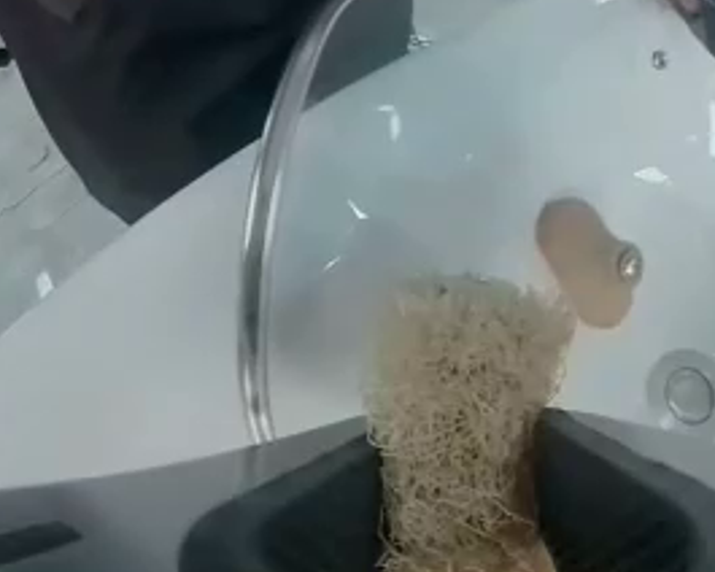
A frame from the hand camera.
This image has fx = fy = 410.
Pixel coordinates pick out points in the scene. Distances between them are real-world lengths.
[request] How far are the spot at x=368, y=451 and the spot at x=408, y=559 from each other?
[reply] Approximately 1.4 inches.
[request] distance camera the spot at x=465, y=400
[reply] Approximately 3.9 inches.
[request] Determine whether the spot at x=327, y=492 is positioned at a distance of less than 1.9 inches from the camera. Reply YES or NO.
[reply] NO.
[request] what depth is the spot at x=406, y=465 at
[reply] Approximately 4.0 inches.
[request] Can you see whether the spot at x=227, y=52 or the spot at x=408, y=559 is farther from the camera?
[reply] The spot at x=227, y=52.
